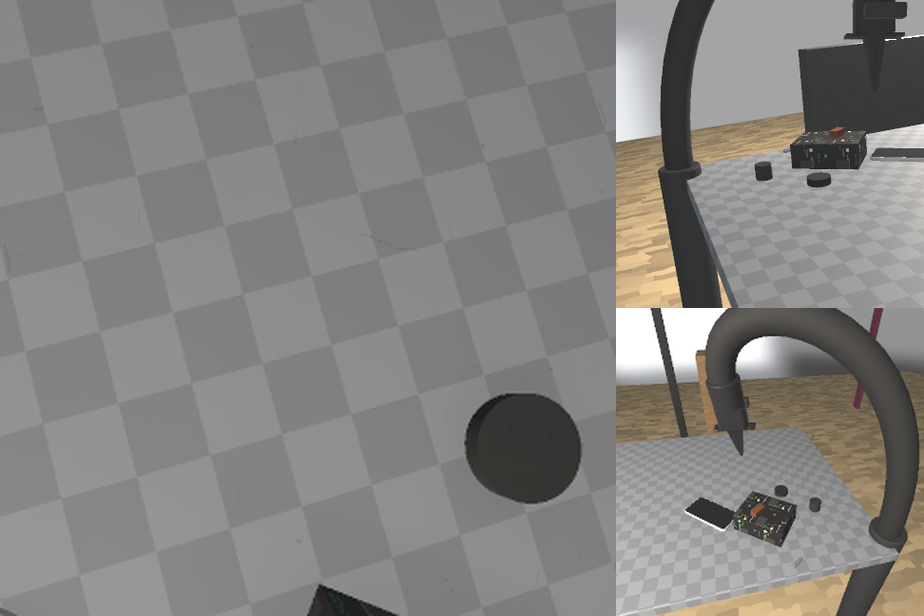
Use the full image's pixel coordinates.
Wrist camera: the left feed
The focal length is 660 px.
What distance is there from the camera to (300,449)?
267 mm

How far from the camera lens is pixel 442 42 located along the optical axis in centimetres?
30.1

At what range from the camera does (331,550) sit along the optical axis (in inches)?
10.37

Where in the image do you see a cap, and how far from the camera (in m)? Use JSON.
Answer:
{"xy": [524, 447], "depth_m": 0.265}

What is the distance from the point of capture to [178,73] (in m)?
0.282

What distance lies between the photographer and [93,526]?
0.252 meters

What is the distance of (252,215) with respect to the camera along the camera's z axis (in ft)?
0.912

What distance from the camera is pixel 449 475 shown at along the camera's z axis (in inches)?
10.79

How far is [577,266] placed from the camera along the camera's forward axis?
0.966 ft
